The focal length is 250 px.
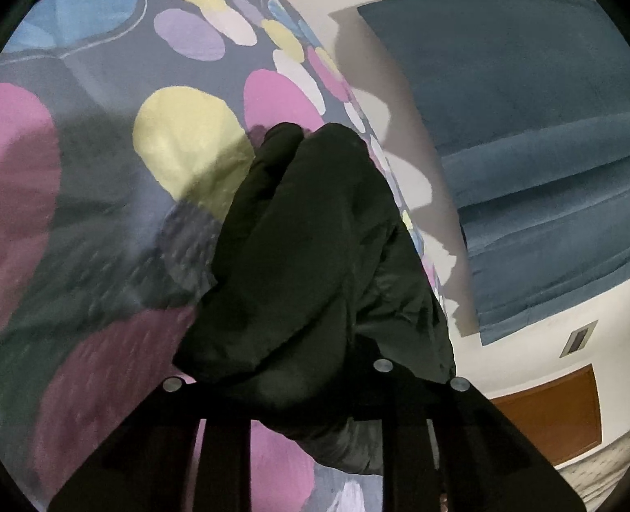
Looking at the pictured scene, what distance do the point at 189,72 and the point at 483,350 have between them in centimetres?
182.6

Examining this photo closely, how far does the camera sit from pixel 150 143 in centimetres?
9.6

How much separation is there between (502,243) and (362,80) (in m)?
0.744

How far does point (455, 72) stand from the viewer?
1.506 feet

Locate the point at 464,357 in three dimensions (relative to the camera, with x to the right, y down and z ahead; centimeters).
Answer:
(100.1, 67.8, 137.9)

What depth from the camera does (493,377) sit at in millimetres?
1535

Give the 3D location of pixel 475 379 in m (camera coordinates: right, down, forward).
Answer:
(1.321, 1.015, 1.580)

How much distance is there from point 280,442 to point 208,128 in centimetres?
19.4

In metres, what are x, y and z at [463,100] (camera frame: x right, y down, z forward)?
(0.389, -0.406, 0.483)

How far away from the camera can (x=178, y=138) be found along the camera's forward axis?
0.112 m

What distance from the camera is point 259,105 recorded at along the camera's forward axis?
194 millimetres

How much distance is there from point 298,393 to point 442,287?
3.684 ft

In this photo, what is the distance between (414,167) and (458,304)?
2.432 ft

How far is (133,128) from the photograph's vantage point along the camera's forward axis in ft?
0.285

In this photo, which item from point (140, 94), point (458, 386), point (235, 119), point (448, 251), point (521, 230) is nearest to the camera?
point (458, 386)

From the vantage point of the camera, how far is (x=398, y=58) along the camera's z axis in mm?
472

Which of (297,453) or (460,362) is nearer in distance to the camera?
(297,453)

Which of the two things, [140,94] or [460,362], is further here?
[460,362]

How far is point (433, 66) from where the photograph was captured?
1.536 ft

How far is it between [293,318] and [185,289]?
5.3 centimetres

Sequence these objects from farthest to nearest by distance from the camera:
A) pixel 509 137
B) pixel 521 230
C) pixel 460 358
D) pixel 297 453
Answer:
1. pixel 460 358
2. pixel 521 230
3. pixel 509 137
4. pixel 297 453

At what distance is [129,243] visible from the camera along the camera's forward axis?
0.260ft

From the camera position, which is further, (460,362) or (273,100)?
(460,362)
